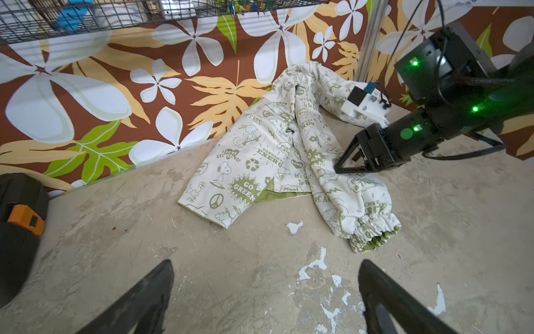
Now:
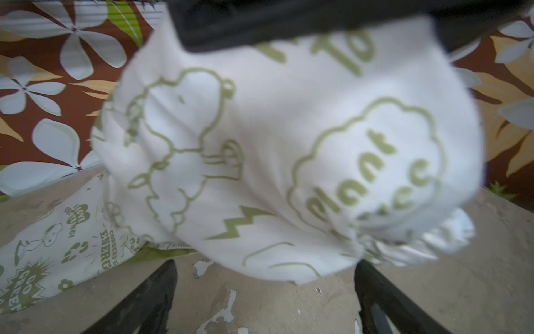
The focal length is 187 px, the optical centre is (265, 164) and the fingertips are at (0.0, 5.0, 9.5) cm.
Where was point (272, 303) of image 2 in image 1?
[358, 261]
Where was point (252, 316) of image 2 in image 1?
[343, 267]
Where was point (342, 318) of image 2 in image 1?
[424, 280]
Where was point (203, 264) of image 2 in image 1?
[294, 225]
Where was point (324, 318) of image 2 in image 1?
[407, 278]
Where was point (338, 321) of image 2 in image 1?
[421, 282]
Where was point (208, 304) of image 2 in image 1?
[304, 255]
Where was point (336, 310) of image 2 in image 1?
[418, 273]
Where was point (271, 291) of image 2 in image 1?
[356, 252]
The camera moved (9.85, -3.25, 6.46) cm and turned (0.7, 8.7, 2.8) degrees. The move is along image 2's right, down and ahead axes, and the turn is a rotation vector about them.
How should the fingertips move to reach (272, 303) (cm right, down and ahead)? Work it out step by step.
Same point in image 1: (358, 261)
Lens distortion: small
Without the rotation = (358, 261) rotated by (-0.7, -8.7, -2.8) degrees = (330, 254)
Shift in x = 330 - 272 = 58 px
Pixels from centre = 330 - 265 = 65 px
Depth = (focal length * move right - pixels from centre * move ahead) / shift = (187 * 9.85 - 65 * 6.46) / 58 = (1841.95 - 419.9) / 58 = 1422.05 / 58 = 24.5 cm
Right of the camera ~ 0.9 cm
Down from the camera ~ 17.0 cm
Offset = (right, down, depth) - fingertips = (0.9, 17.0, 24.5) - (0.0, 5.0, 9.5) = (0.9, 12.0, 15.0) cm
Between the fingers? no
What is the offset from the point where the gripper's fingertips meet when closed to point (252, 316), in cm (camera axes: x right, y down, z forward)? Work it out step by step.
Same point in image 1: (343, 267)
Lens distortion: small
Without the rotation = (343, 267) rotated by (-0.7, -8.7, -2.8) degrees = (316, 262)
Shift in x = 316 - 252 = 64 px
Pixels from centre = 316 - 265 = 51 px
Depth = (focal length * move right - pixels from centre * move ahead) / shift = (187 * 9.85 - 51 * 6.46) / 64 = (1841.95 - 329.46) / 64 = 1512.49 / 64 = 23.6 cm
Right of the camera ~ -1.6 cm
Down from the camera ~ 17.9 cm
Offset = (right, down, depth) - fingertips = (-1.6, 17.9, 23.6) - (0.0, 5.0, 9.5) = (-1.6, 12.9, 14.1) cm
Between the fingers? no
